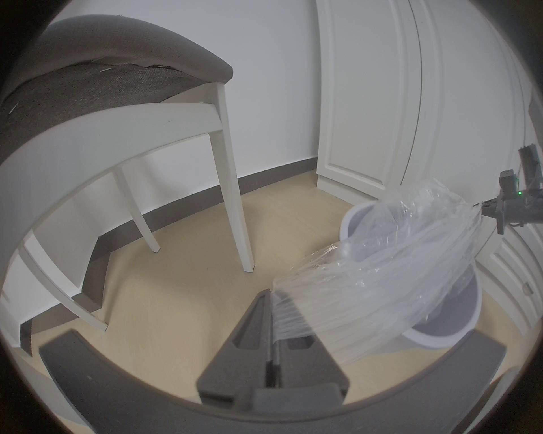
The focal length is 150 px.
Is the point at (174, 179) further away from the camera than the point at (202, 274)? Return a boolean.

True

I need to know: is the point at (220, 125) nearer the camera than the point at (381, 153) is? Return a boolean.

True

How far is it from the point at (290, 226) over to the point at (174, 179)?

51.5 cm.

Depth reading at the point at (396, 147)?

38.1 cm.

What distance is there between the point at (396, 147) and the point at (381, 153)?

6.5 cm.

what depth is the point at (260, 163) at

75.5 cm.

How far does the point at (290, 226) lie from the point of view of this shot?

55.2 cm.

